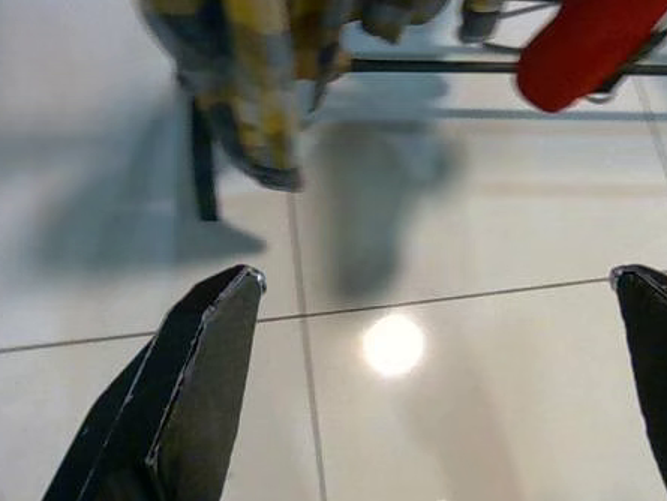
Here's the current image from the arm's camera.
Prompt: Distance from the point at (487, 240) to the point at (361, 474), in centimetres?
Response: about 34cm

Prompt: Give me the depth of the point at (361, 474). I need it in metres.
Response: about 0.72m

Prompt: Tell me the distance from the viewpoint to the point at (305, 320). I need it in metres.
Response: about 0.79m

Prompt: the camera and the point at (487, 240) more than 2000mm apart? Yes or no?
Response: no

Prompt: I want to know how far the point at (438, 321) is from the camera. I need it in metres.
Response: about 0.79m

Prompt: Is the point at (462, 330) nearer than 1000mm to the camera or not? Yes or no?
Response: yes

